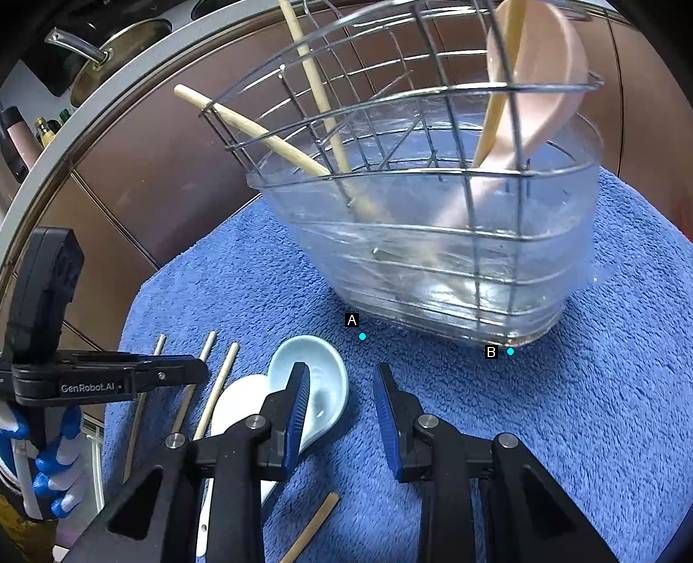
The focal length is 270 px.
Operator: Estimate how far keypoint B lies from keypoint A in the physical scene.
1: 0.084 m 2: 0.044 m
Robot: 1
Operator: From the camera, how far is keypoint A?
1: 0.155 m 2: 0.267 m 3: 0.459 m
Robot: 1
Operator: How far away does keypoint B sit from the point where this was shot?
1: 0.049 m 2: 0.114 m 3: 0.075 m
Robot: 2
